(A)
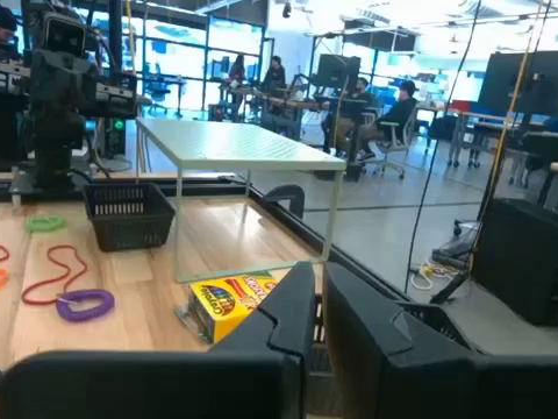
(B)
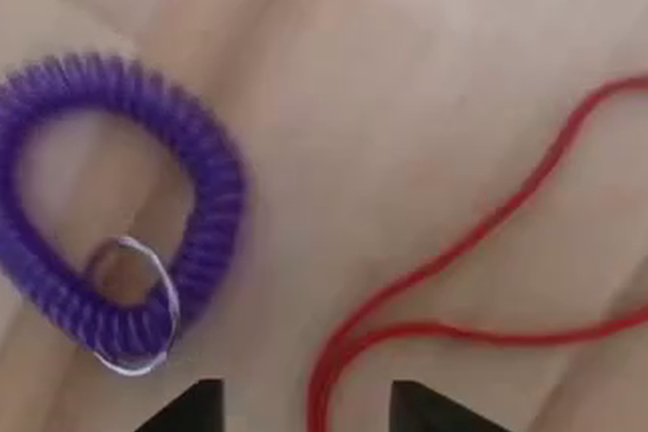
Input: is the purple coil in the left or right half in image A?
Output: left
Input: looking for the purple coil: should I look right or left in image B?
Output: left
